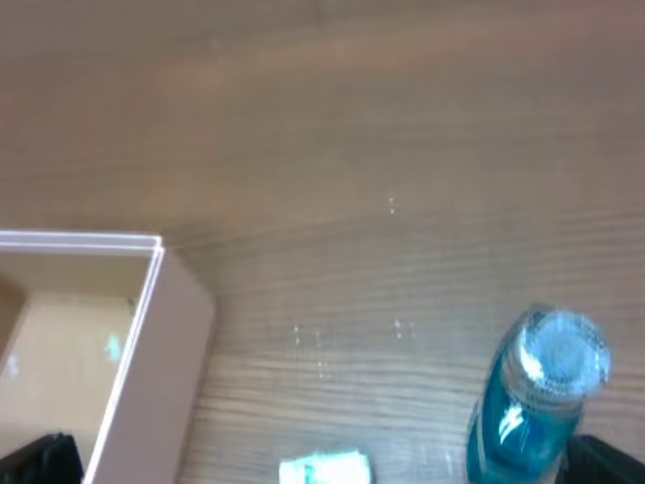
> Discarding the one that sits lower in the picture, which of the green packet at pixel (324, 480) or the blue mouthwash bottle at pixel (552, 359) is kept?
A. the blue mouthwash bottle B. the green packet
A
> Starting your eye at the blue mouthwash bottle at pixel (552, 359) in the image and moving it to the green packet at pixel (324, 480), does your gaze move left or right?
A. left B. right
A
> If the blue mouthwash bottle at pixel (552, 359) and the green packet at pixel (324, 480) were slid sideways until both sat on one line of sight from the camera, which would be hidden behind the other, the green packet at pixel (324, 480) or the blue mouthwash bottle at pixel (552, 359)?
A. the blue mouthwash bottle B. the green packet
B
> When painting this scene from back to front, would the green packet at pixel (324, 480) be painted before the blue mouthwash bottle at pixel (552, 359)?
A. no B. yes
B
